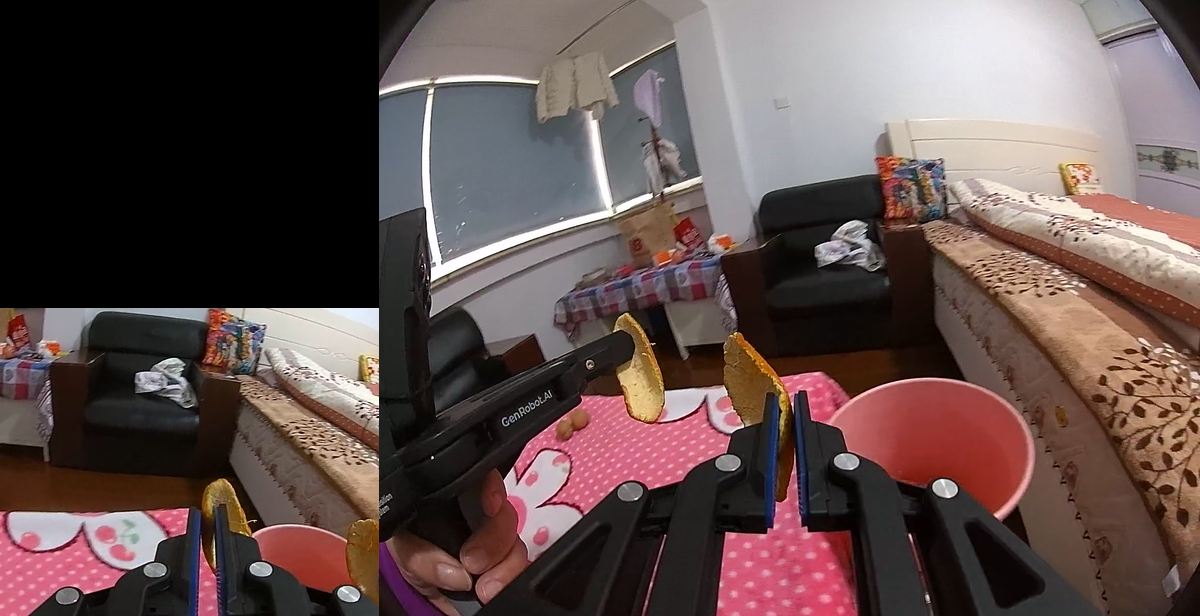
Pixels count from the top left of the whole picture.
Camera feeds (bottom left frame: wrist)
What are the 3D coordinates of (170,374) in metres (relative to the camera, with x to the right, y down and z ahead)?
(-0.105, -0.466, 1.476)

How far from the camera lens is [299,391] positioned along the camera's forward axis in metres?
1.274

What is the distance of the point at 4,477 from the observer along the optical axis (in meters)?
1.218

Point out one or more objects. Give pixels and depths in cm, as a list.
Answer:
- orange peel (226, 502): 12.7 cm
- pink dotted cloth (21, 581): 28.3 cm
- black armchair (141, 396): 141.7 cm
- pink bucket (298, 535): 41.5 cm

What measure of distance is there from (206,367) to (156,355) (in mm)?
344

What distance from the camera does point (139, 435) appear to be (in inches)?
51.98

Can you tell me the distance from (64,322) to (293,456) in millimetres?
1614

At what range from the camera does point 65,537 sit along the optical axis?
36.4cm

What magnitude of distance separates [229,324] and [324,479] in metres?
1.248

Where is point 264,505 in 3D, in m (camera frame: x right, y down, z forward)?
(0.295, 0.172, 1.089)

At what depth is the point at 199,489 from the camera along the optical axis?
55.78 inches

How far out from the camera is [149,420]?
1302 mm

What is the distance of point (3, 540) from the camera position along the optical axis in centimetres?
32.5

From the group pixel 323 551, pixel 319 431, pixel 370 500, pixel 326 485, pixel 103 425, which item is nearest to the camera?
pixel 323 551

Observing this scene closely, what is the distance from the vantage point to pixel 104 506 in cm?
120.3

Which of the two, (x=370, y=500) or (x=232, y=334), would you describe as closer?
(x=370, y=500)

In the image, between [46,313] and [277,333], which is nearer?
[46,313]

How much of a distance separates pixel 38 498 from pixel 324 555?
1167 millimetres
